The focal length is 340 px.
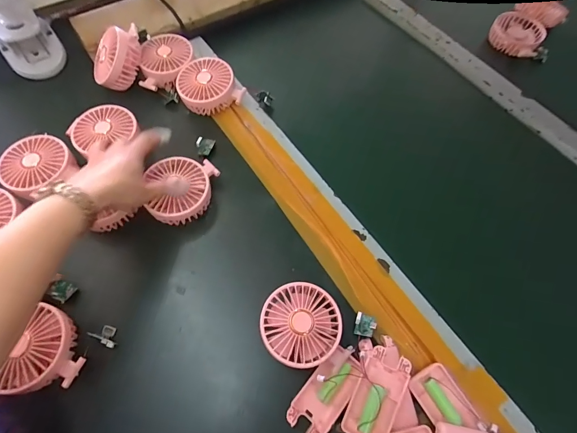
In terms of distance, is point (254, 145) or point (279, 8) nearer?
point (254, 145)

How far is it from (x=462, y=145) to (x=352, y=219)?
0.346m

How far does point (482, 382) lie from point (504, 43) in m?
0.579

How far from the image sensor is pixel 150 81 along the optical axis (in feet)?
1.744

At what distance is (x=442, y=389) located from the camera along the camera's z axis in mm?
375

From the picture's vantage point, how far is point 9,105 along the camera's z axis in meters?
0.542

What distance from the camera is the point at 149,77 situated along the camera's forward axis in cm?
53.0

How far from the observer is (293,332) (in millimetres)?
367

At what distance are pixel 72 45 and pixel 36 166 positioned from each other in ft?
0.896

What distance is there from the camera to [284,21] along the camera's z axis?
78.3cm

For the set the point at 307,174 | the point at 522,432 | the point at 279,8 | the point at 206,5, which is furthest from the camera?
the point at 279,8

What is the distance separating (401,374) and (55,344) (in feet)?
1.195

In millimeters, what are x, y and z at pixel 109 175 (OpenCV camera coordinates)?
(-180, -41, 334)

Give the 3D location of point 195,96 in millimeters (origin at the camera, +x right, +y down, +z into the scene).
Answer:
(-142, -182, 509)

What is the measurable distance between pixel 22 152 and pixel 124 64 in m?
0.192

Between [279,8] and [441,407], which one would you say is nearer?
[441,407]

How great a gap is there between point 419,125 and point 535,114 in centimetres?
21.4

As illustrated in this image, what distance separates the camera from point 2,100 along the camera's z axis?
0.540 m

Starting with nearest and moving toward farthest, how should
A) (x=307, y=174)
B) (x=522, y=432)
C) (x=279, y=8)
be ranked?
(x=522, y=432), (x=307, y=174), (x=279, y=8)

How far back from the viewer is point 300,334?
1.217ft

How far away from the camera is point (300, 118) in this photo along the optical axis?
2.922ft

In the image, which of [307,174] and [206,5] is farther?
[206,5]

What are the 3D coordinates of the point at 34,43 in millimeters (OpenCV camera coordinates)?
(-420, -285, 545)
